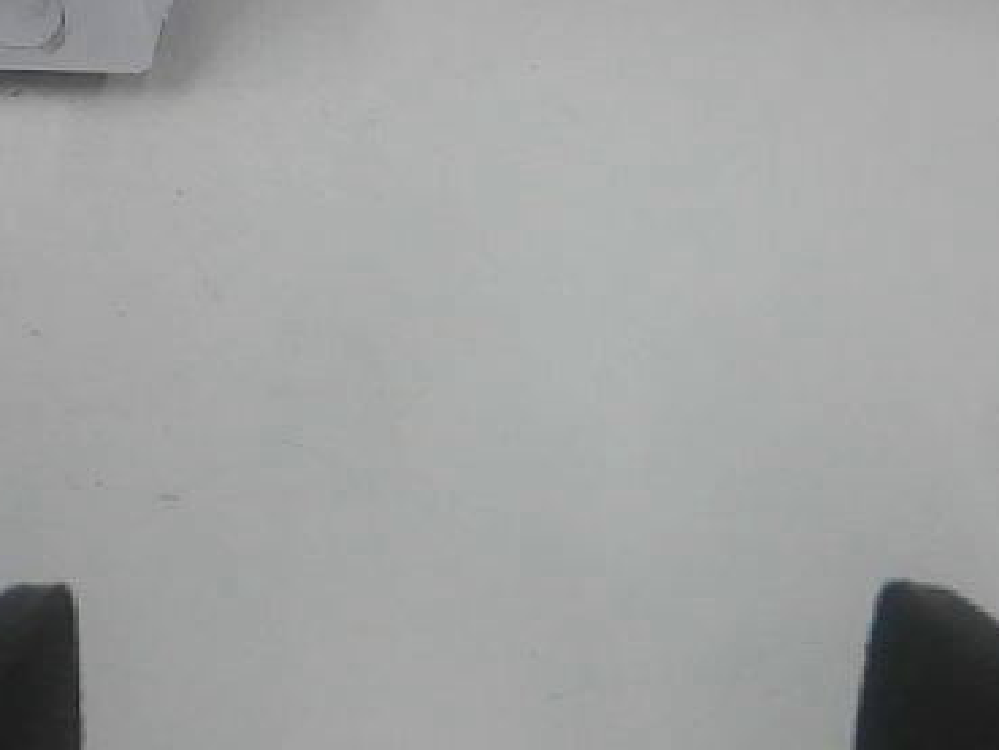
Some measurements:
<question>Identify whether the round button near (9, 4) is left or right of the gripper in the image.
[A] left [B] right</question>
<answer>A</answer>
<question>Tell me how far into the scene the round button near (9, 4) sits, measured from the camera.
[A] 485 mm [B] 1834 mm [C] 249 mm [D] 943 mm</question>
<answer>A</answer>
